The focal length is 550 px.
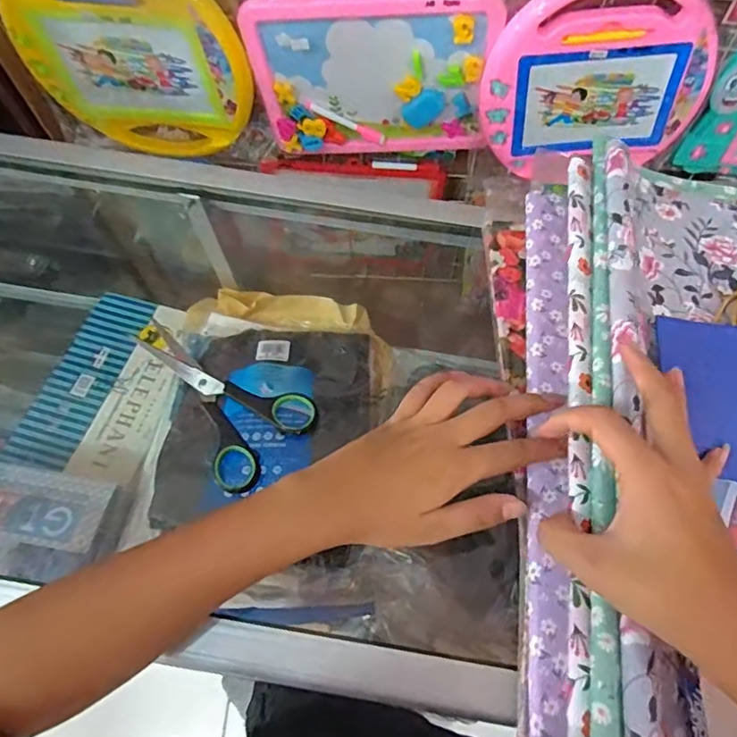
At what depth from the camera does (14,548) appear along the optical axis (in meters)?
0.494

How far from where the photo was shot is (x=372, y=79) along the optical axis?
69.2cm

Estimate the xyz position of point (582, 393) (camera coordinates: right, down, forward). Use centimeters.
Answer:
(13.3, 1.5, 32.7)

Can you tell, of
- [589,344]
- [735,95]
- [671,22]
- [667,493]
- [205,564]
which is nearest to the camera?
[667,493]

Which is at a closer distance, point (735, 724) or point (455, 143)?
point (735, 724)

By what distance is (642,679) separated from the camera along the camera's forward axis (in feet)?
0.831

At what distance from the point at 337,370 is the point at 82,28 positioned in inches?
19.27

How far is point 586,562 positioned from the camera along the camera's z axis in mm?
261

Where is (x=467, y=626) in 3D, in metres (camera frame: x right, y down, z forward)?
(0.083, 0.211, 0.448)

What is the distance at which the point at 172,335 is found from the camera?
0.663m

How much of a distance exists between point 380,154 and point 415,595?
0.615m

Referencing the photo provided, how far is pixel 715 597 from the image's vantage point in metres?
0.241

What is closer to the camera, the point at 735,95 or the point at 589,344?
the point at 589,344

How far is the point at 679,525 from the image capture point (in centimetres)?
24.4

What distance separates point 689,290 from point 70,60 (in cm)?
73.8

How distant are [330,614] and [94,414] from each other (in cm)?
35.8

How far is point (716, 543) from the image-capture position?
245 millimetres

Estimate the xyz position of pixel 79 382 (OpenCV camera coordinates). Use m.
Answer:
(-0.321, 0.015, 0.652)

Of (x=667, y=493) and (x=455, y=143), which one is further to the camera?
(x=455, y=143)

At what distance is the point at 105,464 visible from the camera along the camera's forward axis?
61.9 cm

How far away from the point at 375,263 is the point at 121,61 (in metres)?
0.480

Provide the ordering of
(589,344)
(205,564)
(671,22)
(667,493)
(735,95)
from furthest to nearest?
(735,95) → (671,22) → (589,344) → (205,564) → (667,493)

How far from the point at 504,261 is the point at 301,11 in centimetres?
39.4
